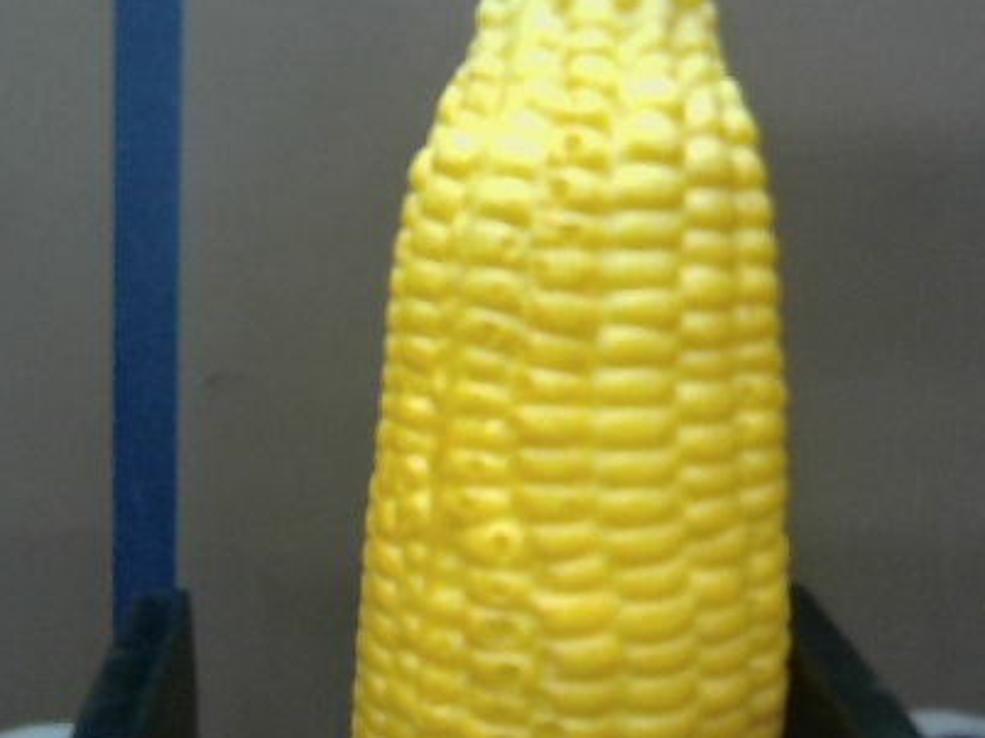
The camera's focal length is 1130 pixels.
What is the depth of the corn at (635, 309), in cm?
11.9
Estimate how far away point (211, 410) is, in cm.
15.9
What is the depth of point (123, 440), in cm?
16.2
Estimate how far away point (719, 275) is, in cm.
11.4
